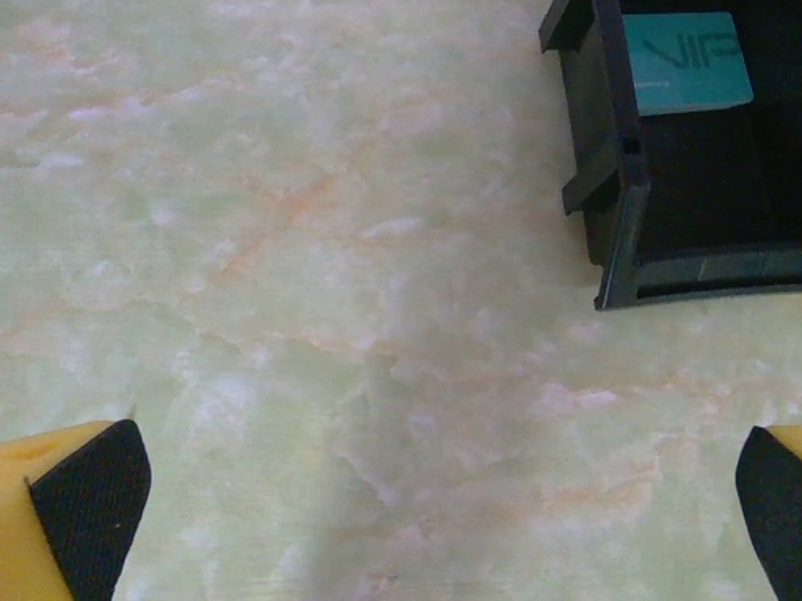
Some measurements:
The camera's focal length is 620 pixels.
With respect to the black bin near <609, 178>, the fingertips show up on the left side of the frame.
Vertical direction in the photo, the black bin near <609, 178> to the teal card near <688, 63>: up.
